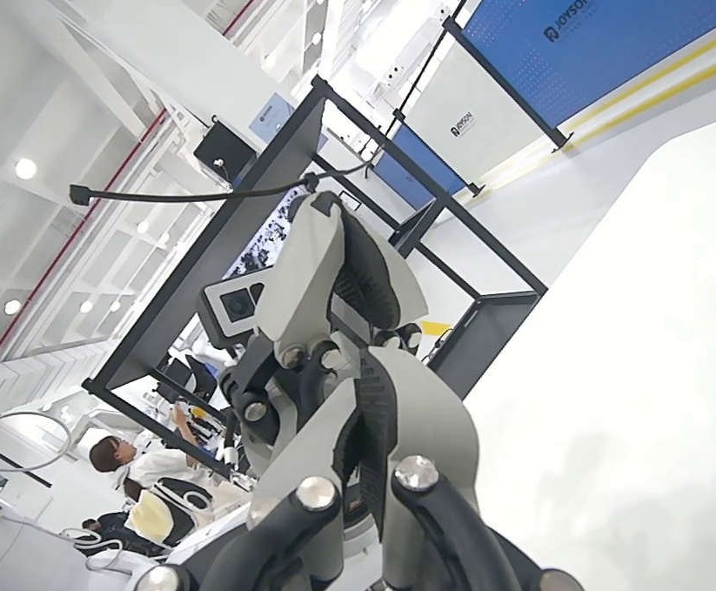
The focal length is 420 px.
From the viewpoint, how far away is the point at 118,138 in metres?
4.38

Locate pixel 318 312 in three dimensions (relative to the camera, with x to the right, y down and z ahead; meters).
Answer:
(-0.013, 0.007, 0.141)

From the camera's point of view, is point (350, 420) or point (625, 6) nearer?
point (350, 420)

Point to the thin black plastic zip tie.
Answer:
(196,195)

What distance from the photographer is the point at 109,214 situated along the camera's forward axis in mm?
4407

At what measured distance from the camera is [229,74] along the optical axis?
3155 mm

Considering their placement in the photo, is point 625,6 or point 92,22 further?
point 92,22

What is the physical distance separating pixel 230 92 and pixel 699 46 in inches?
111.81

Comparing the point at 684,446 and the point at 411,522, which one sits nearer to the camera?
the point at 411,522

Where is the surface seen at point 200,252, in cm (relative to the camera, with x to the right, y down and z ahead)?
(-31.1, -7.5, 85.1)

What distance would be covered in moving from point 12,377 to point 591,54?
216.12 inches

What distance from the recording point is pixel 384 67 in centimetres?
550.8

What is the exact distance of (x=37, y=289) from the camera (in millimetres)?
4327

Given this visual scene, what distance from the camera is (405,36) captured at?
5338mm

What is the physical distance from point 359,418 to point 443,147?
4238 millimetres

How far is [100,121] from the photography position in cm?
401.4

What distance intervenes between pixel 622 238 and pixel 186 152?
499.6 centimetres

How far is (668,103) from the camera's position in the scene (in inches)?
82.52
